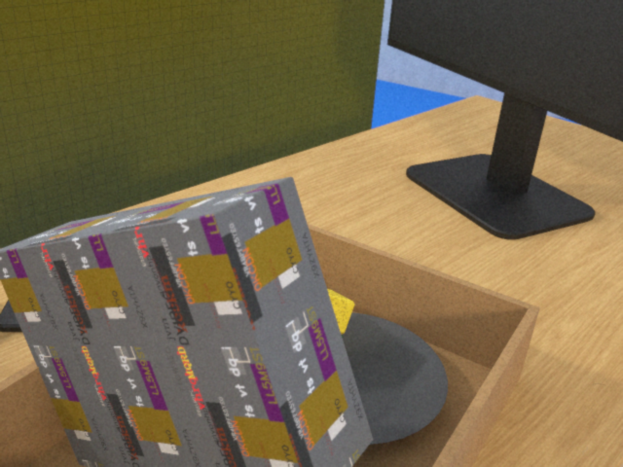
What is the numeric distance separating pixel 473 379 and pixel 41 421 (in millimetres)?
337

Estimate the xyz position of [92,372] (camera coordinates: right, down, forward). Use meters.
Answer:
(-0.131, 0.083, 0.376)

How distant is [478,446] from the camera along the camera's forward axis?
0.45 metres

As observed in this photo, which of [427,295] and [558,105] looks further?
[558,105]

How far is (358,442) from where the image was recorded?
343 mm

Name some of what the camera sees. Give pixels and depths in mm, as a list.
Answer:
- box [190,335]: 312 mm

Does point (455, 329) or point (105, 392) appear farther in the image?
point (455, 329)

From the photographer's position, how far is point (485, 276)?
2.226ft

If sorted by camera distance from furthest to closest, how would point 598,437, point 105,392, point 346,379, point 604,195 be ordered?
point 604,195 > point 598,437 > point 105,392 > point 346,379

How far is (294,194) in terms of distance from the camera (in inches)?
12.61

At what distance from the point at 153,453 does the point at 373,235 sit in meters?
0.43

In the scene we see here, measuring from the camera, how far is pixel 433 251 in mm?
720

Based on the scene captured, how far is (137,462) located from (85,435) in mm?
49

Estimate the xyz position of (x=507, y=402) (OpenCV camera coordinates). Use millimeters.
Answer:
(160, 138, 513)

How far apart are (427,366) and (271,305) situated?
0.26m

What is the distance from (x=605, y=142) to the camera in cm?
107.4

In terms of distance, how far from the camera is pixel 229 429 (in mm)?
321

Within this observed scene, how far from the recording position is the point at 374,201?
824mm
